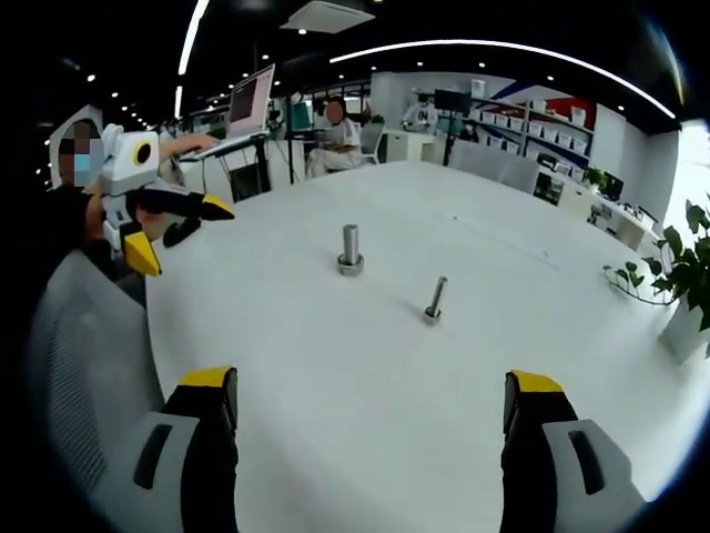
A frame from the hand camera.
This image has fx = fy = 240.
viewer distance to pixel <497, 319> (metres):
0.250
measured distance pixel <427, 379> to pixel <406, 102> (metres):
4.741
pixel <253, 363> distance to camera (metres):
0.202
depth order pixel <321, 347> vs pixel <406, 102> - farther:
pixel <406, 102>
